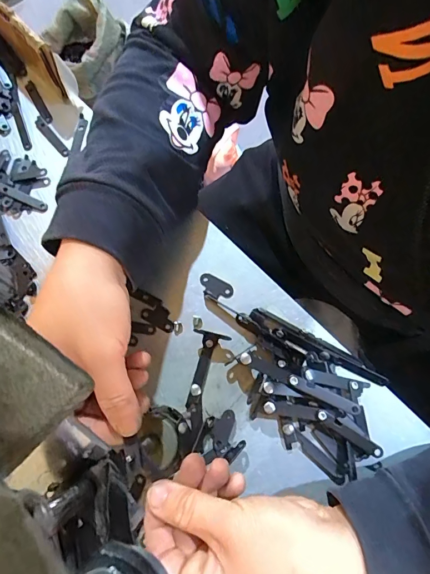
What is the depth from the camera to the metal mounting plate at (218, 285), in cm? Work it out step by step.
Edges: (200, 278), (233, 295)
True size across the line of sight ~ 3.0 cm
Apparent size = sqrt((233 - 200)**2 + (295 - 278)**2) = 37 px
Focal length ~ 380 px
Depth = focal length * true size / apparent size = 380 * 3.0 / 37 = 30.8 cm
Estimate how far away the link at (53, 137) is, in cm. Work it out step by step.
Edges: (36, 118), (68, 156)
True size across the line of sight ~ 4.7 cm
Apparent size = sqrt((68 - 36)**2 + (156 - 118)**2) = 50 px
Depth = focal length * true size / apparent size = 380 * 4.7 / 50 = 35.7 cm
